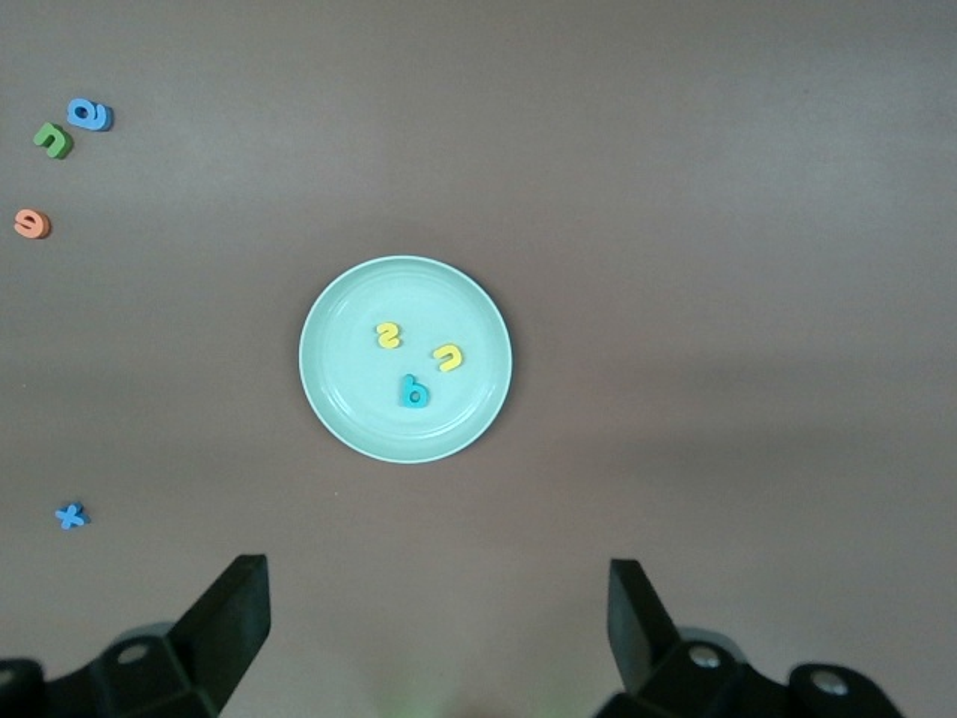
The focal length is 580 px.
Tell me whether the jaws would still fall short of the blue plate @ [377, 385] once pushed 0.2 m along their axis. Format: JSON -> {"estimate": true}
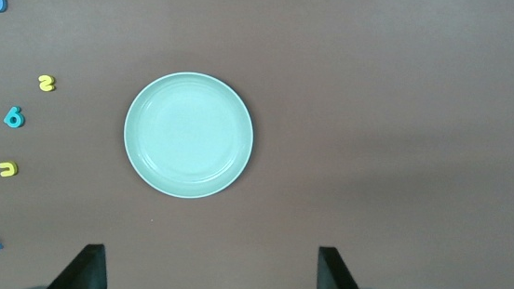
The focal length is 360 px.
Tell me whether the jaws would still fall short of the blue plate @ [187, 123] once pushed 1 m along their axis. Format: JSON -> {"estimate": false}
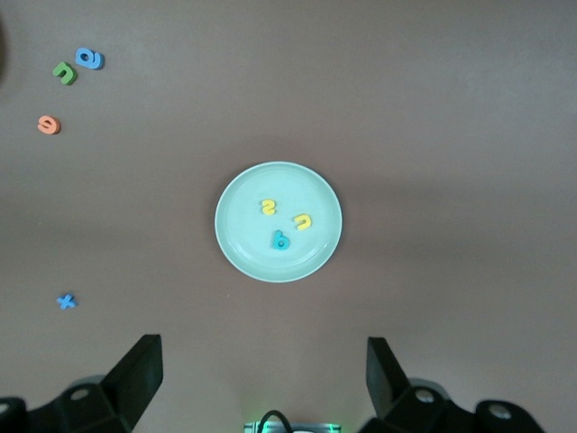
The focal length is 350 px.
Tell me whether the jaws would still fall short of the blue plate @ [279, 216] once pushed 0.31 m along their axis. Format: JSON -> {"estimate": true}
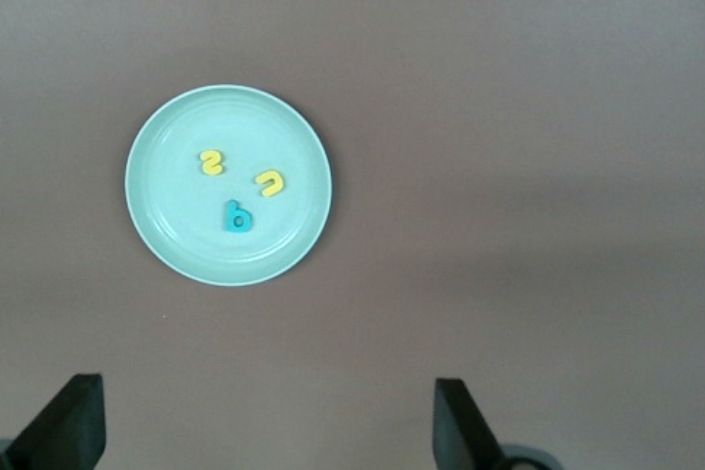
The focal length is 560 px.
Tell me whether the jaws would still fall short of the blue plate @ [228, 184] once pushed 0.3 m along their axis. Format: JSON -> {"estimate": true}
